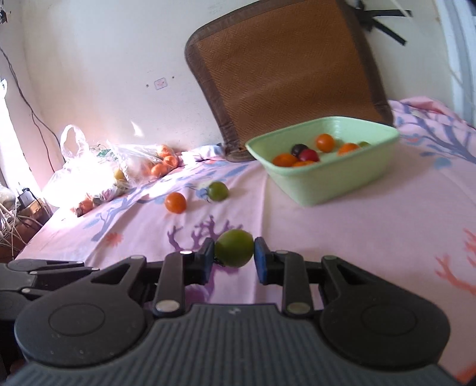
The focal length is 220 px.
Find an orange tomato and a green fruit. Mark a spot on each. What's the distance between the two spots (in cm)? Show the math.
Orange tomato: at (175, 202), depth ≈ 29.6 cm
Green fruit: at (235, 246), depth ≈ 13.5 cm
Gap in the image plane ≈ 8.1 cm
Depth gap = 29.6 - 13.5 = 16.1 cm
Distance = √(gap in the image plane² + depth gap²) = √(8.1² + 16.1²) = 18.0 cm
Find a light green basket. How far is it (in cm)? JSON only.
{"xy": [309, 185], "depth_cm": 20.2}
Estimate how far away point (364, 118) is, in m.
0.38
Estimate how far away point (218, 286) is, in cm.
16.9
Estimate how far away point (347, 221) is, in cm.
18.5
